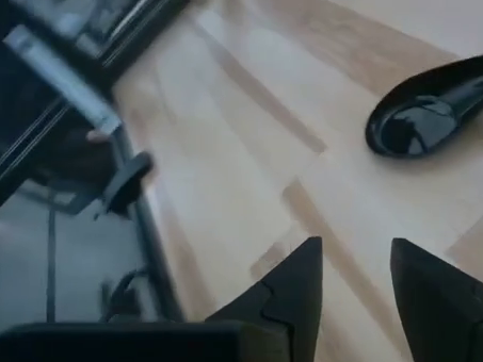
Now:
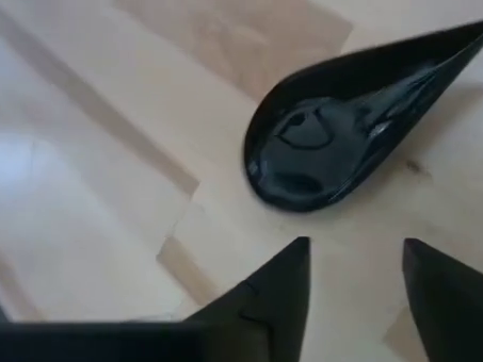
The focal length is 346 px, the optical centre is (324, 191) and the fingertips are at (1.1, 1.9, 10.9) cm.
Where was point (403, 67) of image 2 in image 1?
[478, 74]
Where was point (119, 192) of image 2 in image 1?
[265, 149]
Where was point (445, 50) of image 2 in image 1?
out of view
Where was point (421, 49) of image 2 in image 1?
out of view
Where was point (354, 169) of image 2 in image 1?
[445, 135]
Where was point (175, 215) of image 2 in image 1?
[303, 165]
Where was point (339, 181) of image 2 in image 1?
[433, 139]
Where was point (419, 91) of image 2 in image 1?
out of view
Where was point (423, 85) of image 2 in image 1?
out of view
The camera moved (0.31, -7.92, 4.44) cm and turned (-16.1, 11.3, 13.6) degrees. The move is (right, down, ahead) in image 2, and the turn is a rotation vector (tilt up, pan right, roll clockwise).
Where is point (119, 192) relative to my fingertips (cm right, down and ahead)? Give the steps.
In image 1: (265, 149)
Lens distortion: small
With the camera's turn undone = (265, 149) rotated by (16.1, -11.3, -13.6) degrees = (162, 65)
Parallax in y = 65 - 192 = -127 px
Pixels from centre = 65 - 191 = -126 px
Depth = (focal length × move down - pixels from centre × move ahead) / parallax = (346 × (-7.92) - (-126) × 4.44) / (-127) = (-2740.32 - (-559.44)) / (-127) = -2180.88 / (-127) = 17.2 cm
Right of the camera = (x - centre x) × depth / focal length = (119 - 324) × 17.2 / 346 = -10.2 cm
Down from the camera = (y - centre y) × depth / focal length = (192 - 191) × 17.2 / 346 = 0.0 cm
Offset = (right, down, depth) - fingertips = (-10.2, 0.0, 17.2) - (1.1, 1.9, 10.9) = (-11.3, -1.9, 6.3) cm
Would closing now pinch that exact spot? no
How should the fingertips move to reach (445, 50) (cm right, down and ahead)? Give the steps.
In image 1: out of view, so can't triangulate
Depth by eye ≈ 9.5 cm
Right of the camera = (x - centre x) × depth / focal length = (445 - 324) × 9.5 / 346 = 3.3 cm
Down from the camera = (y - centre y) × depth / focal length = (50 - 191) × 9.5 / 346 = -3.9 cm
Offset = (right, down, depth) - fingertips = (3.3, -3.9, 9.5) - (1.1, 1.9, 10.9) = (2.2, -5.8, -1.4) cm
Would closing now pinch that exact spot? no
